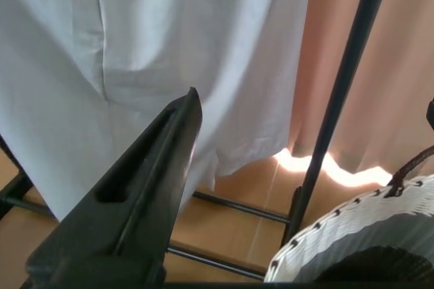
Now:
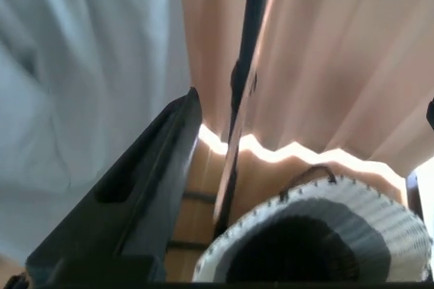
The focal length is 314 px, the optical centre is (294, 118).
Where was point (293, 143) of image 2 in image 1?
[376, 167]
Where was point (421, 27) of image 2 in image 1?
out of view
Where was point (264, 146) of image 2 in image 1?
[341, 167]
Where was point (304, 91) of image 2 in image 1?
[399, 92]
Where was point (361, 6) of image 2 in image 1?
out of view
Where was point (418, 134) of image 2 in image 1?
out of view
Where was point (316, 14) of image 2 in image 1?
out of view
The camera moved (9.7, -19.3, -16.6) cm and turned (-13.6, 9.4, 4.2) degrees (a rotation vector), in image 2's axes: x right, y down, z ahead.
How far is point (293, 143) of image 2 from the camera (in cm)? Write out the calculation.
Match in image 1: (376, 167)
Lens distortion: small
Corrected for the turn = (376, 167) rotated by (13.6, -9.4, -4.2) degrees = (323, 88)
Shift in y = 88 - 143 = -55 px
Pixels from centre = 88 - 118 = -30 px
Depth = (focal length * move down - pixels from centre * move ahead) / shift = (314 * (-19.3) - (-30) * (-16.6)) / (-55) = (-6060.2 - 498) / (-55) = -6558.2 / (-55) = 119.2 cm
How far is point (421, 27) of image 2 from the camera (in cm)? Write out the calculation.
Match in image 1: out of view, so can't triangulate
Depth: about 71.6 cm
